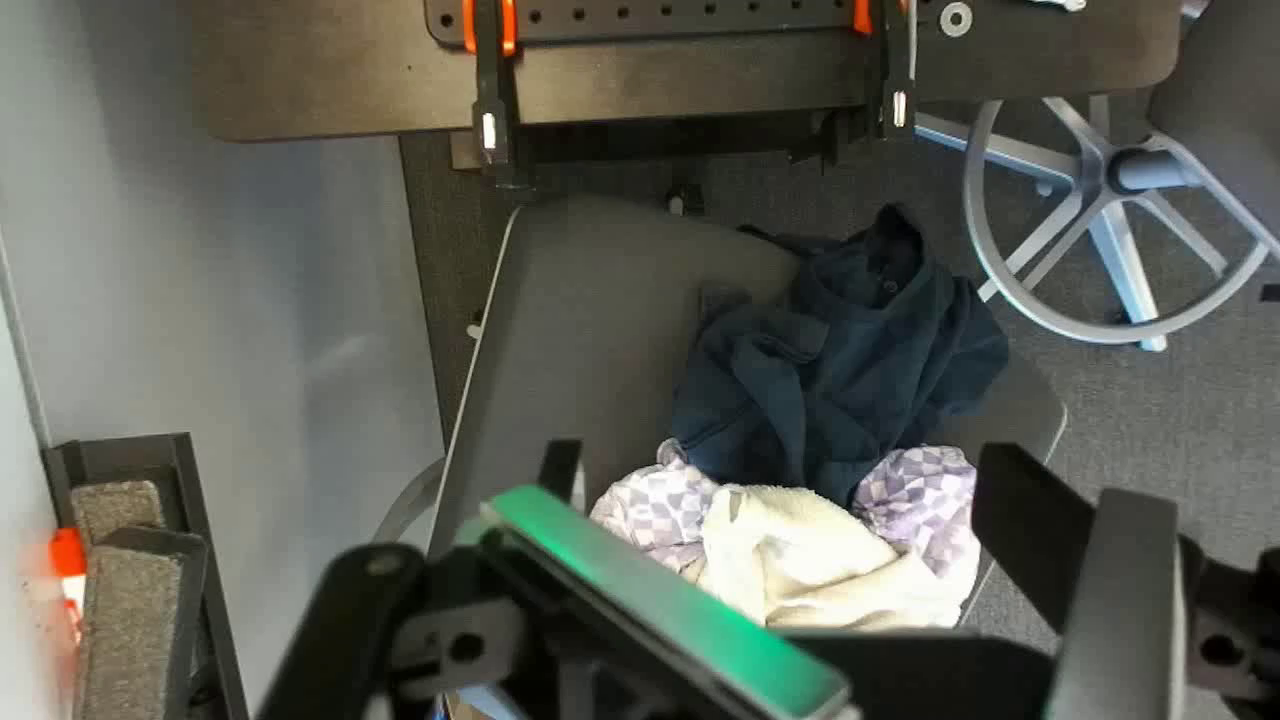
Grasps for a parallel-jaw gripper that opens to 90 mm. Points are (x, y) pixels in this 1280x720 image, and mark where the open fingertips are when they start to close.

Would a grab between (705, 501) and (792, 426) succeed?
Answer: No

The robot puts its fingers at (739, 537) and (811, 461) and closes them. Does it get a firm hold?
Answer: Yes

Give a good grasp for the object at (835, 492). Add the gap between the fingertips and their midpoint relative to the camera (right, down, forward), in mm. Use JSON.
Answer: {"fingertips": [[760, 552], [844, 478]], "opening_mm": 81, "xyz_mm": [114, 110, 527]}

